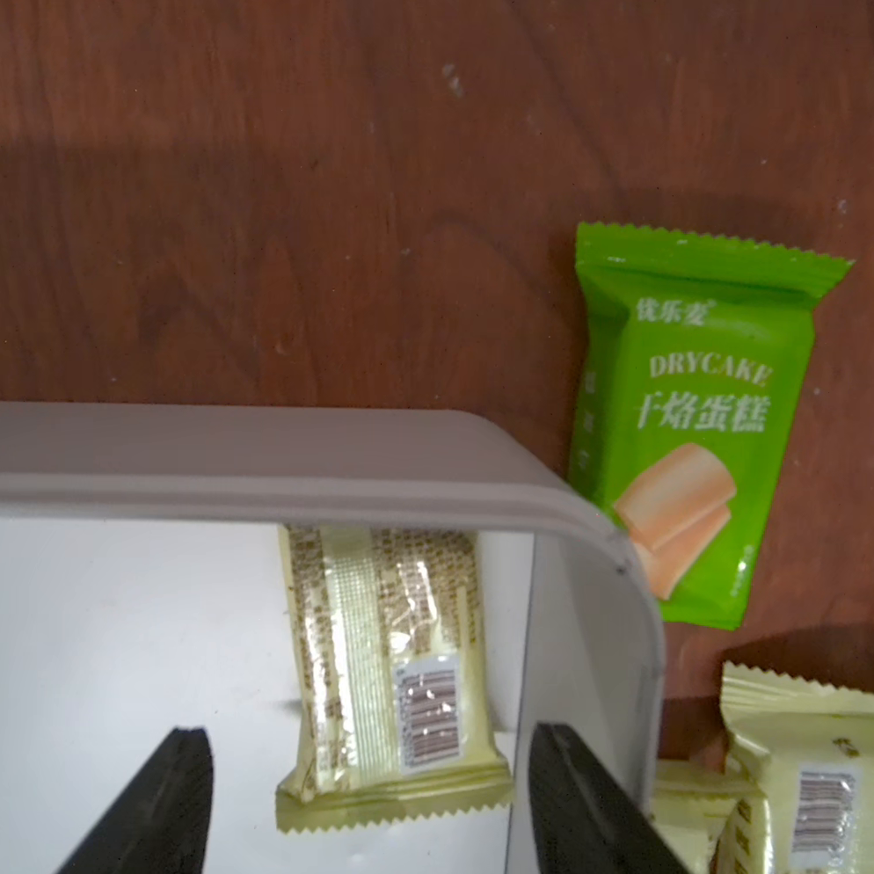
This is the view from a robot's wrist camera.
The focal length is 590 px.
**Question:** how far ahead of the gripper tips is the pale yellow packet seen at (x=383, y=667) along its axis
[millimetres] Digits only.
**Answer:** 31

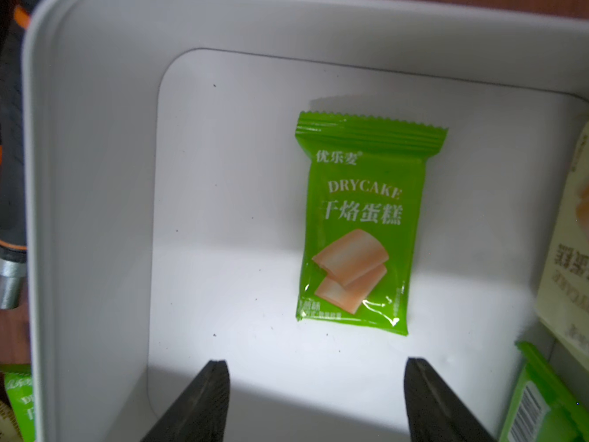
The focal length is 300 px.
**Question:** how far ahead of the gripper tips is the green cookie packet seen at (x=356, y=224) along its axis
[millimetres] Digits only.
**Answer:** 41

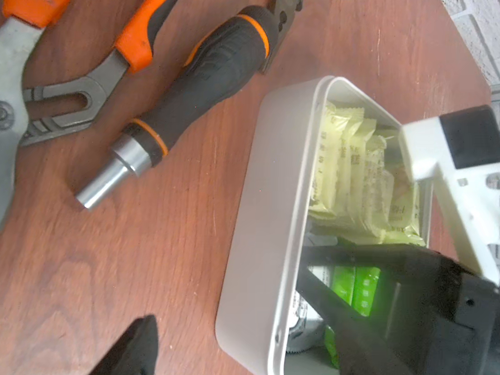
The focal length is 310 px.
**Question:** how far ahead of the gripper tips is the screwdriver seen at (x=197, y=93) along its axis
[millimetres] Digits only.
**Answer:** 100

